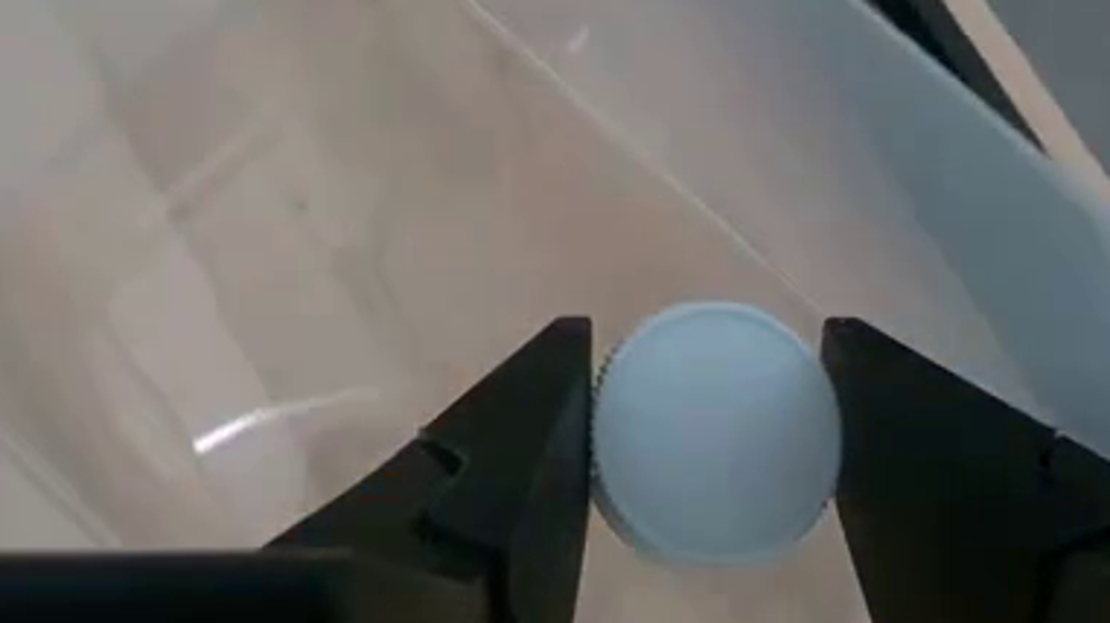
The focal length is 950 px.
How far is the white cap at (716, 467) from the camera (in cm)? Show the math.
Actual size ≈ 2.5 cm
Edge pixels: (716, 304), (716, 563)
Size in the image = 563 - 304 = 259 px
Distance from the camera = focal length × actual size / size in the image = 950 × 2.5 / 259 = 9.2 cm
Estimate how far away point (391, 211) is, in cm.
18.9
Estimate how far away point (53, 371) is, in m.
0.17
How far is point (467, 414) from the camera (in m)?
0.08
